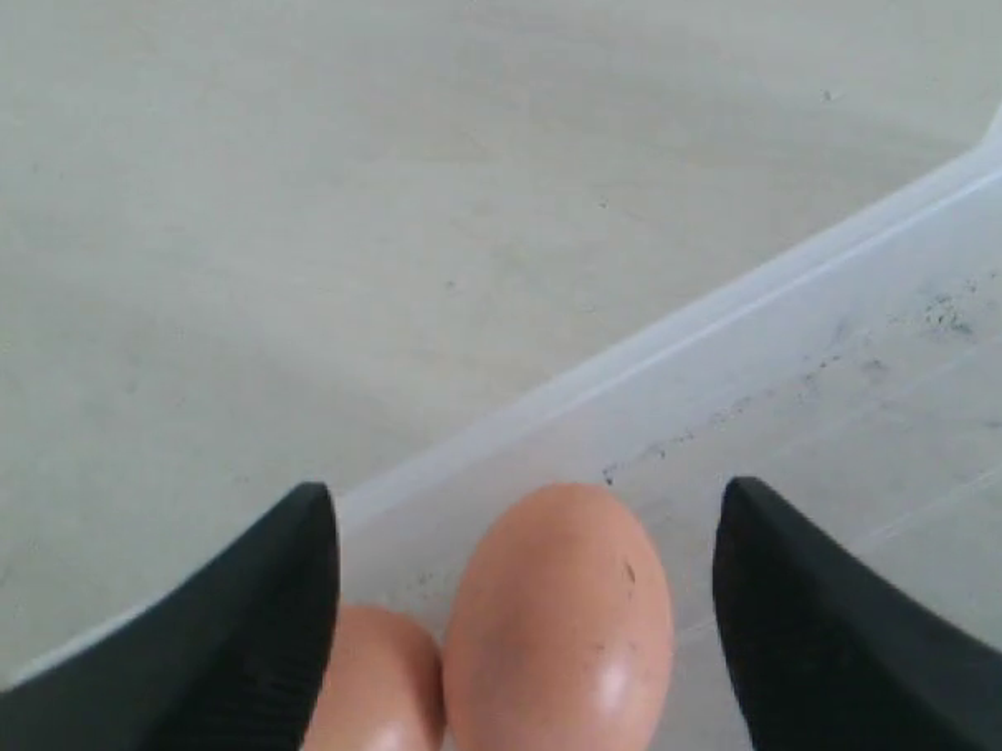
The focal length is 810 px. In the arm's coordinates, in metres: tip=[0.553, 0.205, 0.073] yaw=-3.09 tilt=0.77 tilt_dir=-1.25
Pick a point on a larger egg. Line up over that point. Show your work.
Larger egg: pixel (561, 621)
Going straight down, the gripper lands at: (556, 554)
Gap right in the image ≈ 0.000 m
Gap up in the image ≈ -0.011 m
Image right, in the arm's axes = (cos(yaw), sin(yaw)) = (cos(-3.09), sin(-3.09)) = (-0.999, -0.052)
Image up, in the arm's axes = (-sin(yaw), cos(yaw)) = (0.052, -0.999)
Move = gap right * image right + gap up * image up = 0.000 * (-0.999, -0.052) + (-0.011) * (0.052, -0.999) = (-0.001, 0.011) m
New position = tip + move = (0.553, 0.205) + (-0.001, 0.011) = (0.552, 0.216) m
Distance to move = sqrt((-0.001)^2 + 0.011^2) = 0.011 m
Lined up before moving (within 0.02 m)? 0.011 < 0.02, so yes
